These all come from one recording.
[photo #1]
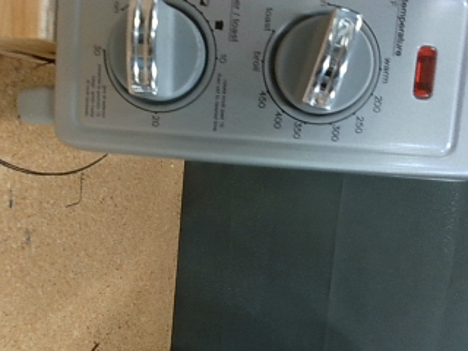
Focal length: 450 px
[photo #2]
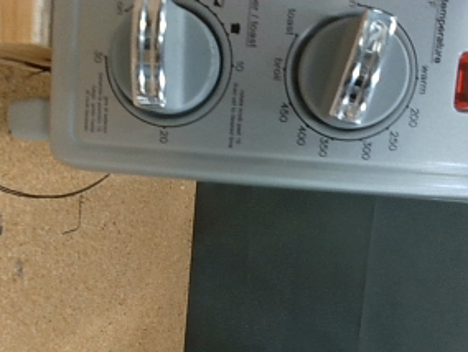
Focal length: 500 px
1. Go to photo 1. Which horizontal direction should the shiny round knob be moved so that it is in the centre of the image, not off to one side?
Left
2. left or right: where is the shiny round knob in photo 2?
Right
